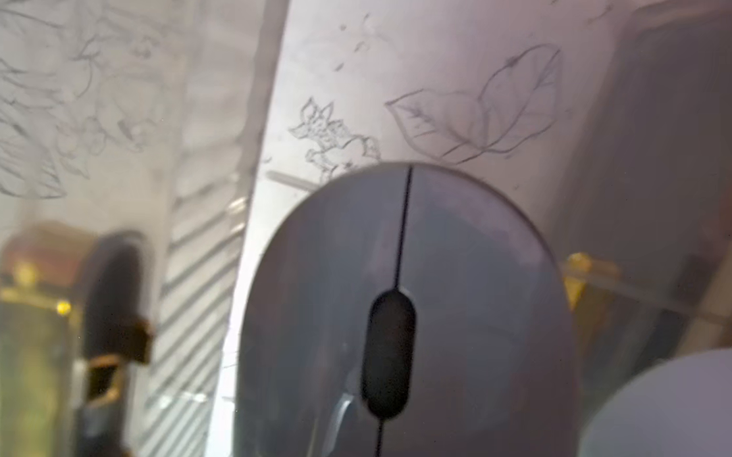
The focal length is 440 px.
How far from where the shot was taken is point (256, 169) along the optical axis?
17.7cm

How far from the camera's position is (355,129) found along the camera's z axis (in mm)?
172

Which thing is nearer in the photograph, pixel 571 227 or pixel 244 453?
pixel 244 453

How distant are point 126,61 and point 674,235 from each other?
22.5cm

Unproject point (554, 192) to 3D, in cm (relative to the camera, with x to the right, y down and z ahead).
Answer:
(7.7, -1.4, 17.7)

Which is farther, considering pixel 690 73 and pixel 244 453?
pixel 690 73

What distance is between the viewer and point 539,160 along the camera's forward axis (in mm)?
174

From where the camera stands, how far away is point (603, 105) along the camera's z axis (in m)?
0.168

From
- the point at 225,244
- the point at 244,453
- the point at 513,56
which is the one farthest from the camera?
the point at 225,244

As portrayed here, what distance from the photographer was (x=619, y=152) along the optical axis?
0.567 ft

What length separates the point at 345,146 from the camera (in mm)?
174

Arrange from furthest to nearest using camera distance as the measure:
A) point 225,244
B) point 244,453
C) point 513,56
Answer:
1. point 225,244
2. point 513,56
3. point 244,453

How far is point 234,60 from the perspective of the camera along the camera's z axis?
6.54 inches

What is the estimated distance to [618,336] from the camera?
195 millimetres

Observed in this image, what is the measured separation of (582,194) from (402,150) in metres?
0.076

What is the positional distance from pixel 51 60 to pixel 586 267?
220mm

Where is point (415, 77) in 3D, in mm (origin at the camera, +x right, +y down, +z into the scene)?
(19, -52, 167)

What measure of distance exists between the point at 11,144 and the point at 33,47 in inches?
1.39

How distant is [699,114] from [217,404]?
235 mm

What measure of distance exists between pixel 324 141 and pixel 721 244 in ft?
0.573

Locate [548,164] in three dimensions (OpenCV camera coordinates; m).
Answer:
(0.074, -0.024, 0.175)

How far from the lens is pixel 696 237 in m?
0.182
